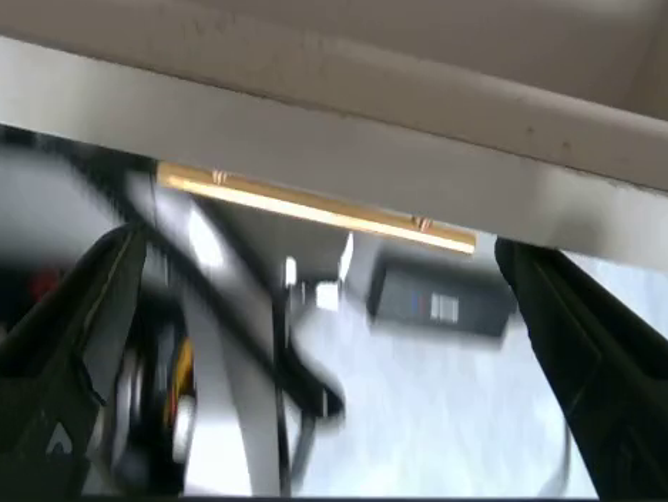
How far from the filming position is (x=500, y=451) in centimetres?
93.1

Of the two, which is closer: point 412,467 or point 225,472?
point 225,472

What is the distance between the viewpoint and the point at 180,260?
17.45 inches

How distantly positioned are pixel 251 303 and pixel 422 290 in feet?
1.21

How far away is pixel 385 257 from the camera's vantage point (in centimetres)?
76.3

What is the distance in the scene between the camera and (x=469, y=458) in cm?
94.0

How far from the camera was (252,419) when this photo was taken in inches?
20.86

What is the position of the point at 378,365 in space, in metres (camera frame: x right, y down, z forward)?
(0.077, 0.206, 0.840)

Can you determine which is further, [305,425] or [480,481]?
[480,481]

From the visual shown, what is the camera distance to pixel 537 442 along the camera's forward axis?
927 mm

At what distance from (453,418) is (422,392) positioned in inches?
3.48

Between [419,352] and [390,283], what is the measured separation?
154 mm

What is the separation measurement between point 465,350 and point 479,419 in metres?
0.16

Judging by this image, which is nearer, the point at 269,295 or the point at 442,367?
the point at 269,295

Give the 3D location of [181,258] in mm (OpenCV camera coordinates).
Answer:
(-150, 8, 444)

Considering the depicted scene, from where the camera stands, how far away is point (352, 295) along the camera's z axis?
786 millimetres

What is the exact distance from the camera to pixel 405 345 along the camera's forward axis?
32.53 inches
